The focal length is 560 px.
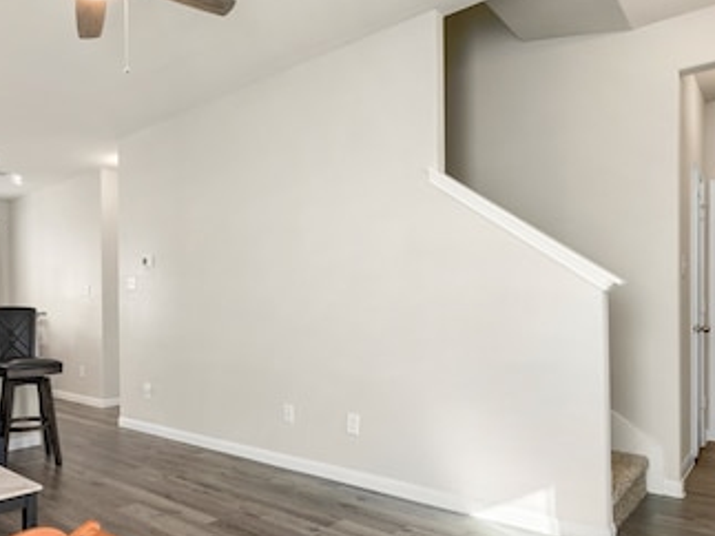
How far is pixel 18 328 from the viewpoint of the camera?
352 cm

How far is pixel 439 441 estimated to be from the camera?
315 cm

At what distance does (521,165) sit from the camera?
4.05m

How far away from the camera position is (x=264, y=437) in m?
3.75

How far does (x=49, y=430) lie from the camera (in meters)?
3.32

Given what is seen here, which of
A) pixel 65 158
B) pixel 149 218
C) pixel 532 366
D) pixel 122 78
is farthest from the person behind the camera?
pixel 65 158

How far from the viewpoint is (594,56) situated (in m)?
3.90

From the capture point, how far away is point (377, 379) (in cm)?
337

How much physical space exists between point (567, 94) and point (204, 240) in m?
2.52

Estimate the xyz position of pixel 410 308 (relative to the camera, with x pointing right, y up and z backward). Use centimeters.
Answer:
(25, -24, -330)

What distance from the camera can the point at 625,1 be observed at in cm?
344

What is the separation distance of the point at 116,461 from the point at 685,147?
412cm

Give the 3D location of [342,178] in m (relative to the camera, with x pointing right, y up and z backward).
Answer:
(-0.14, 0.54, -3.58)

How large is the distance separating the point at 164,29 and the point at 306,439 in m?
2.61

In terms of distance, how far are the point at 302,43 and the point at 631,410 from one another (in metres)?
2.91

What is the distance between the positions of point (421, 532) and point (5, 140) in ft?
15.5

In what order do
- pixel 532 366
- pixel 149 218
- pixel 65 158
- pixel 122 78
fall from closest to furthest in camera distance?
pixel 532 366 → pixel 122 78 → pixel 149 218 → pixel 65 158

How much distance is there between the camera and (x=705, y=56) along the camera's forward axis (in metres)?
3.62

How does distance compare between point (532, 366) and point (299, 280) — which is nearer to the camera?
point (532, 366)

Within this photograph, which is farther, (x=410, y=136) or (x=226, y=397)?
(x=226, y=397)

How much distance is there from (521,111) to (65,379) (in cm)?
547

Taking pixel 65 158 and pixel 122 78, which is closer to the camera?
pixel 122 78

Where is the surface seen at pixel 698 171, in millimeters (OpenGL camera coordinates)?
(2236, 629, -4664)
